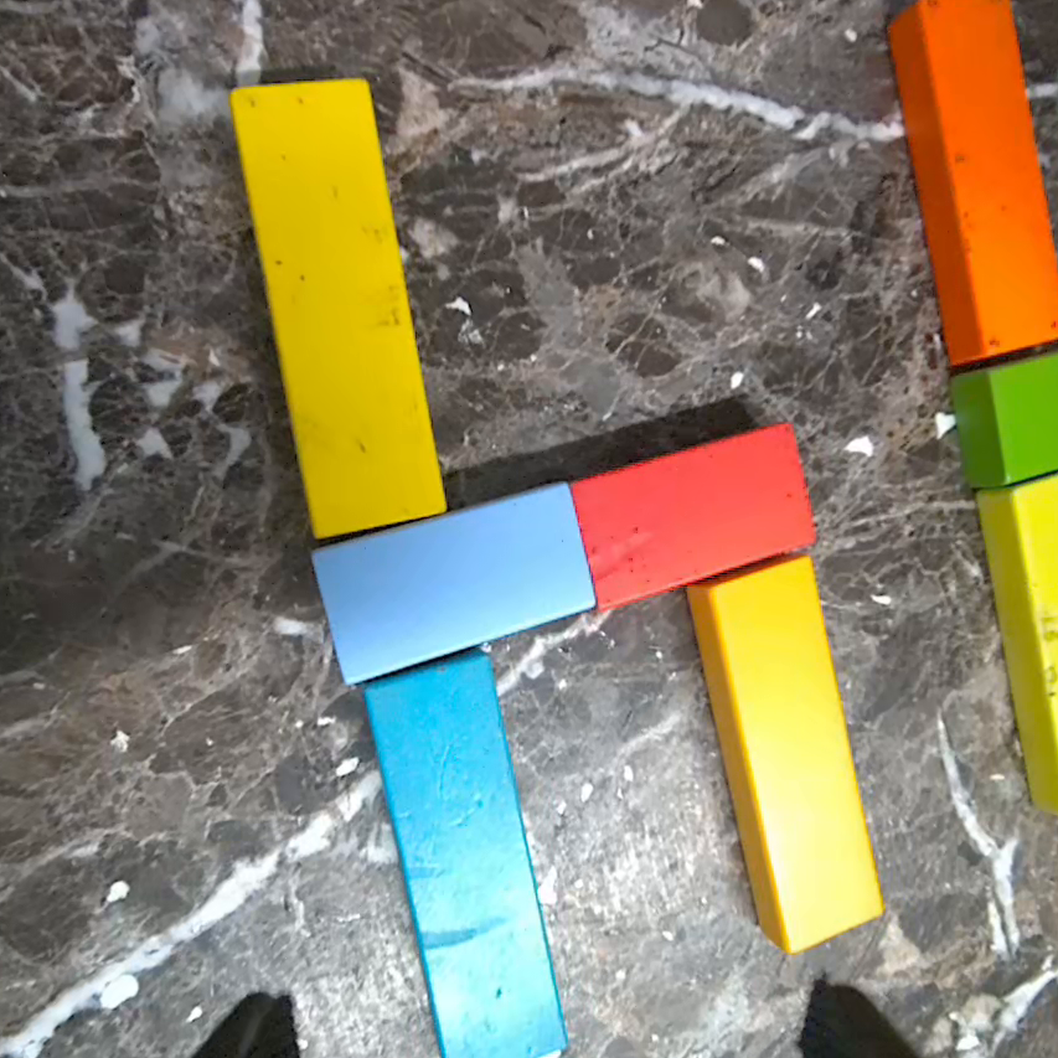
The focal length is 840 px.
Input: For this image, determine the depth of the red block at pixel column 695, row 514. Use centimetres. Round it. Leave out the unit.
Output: 20
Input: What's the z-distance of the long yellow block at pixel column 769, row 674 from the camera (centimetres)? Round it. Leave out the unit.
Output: 21
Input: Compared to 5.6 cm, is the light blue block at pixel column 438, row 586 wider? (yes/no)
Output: no
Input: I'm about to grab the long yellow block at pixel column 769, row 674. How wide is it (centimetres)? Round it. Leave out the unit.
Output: 3
